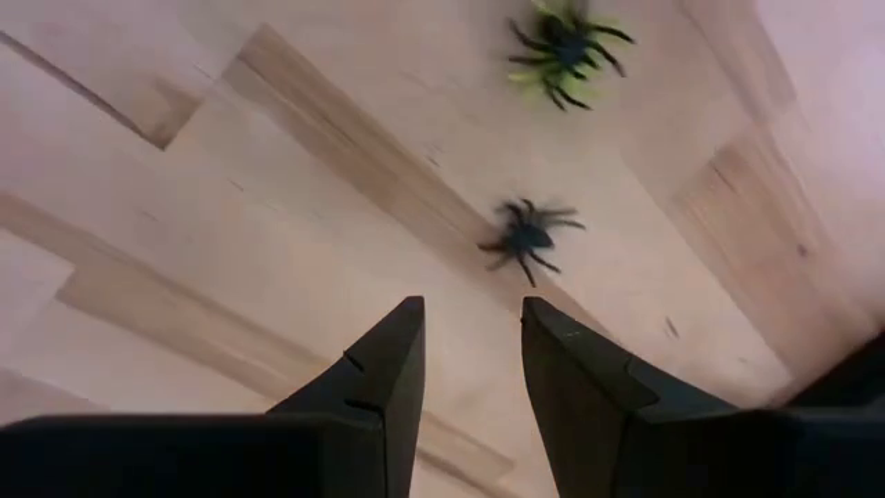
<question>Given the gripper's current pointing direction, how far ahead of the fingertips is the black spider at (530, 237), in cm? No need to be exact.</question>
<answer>5 centimetres</answer>
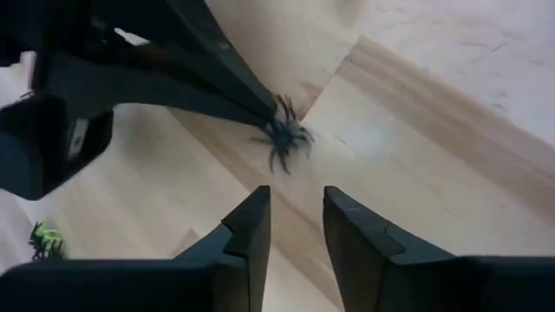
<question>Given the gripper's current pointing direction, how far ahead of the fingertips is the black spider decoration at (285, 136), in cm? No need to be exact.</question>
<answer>3 centimetres</answer>
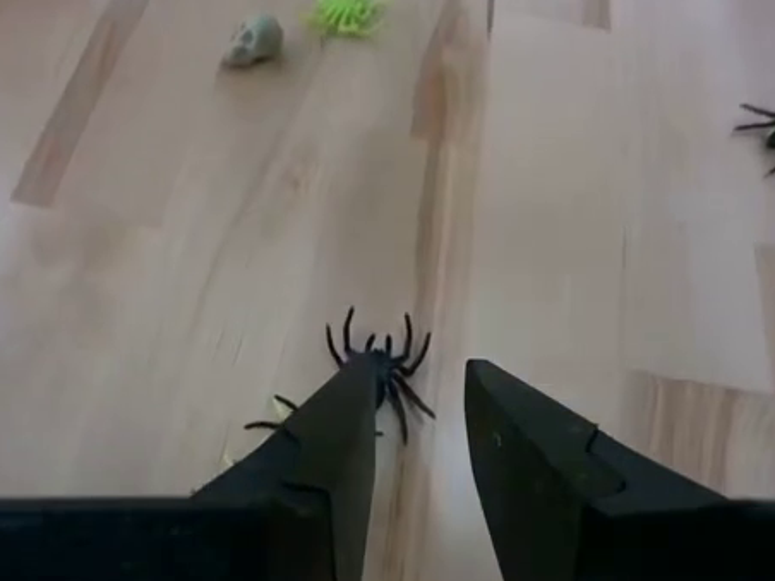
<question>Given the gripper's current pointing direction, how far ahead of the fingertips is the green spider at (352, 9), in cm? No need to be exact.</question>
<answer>12 centimetres</answer>
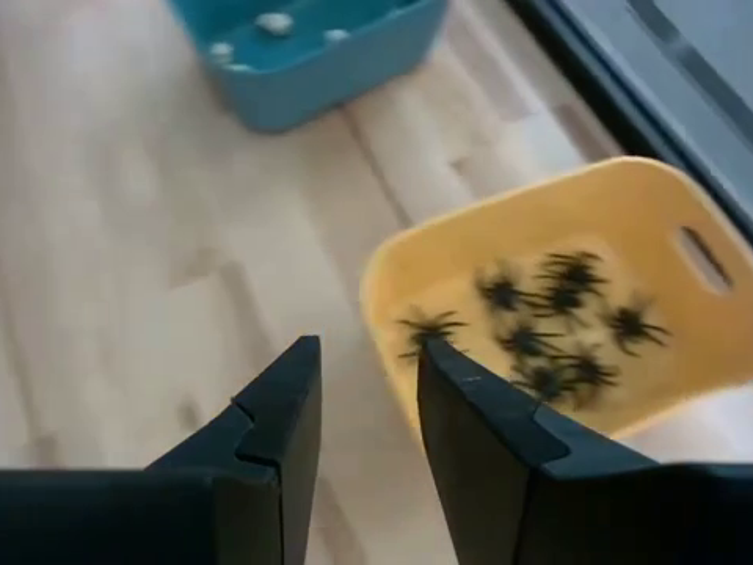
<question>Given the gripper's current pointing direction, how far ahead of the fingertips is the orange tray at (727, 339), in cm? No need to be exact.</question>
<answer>9 centimetres</answer>
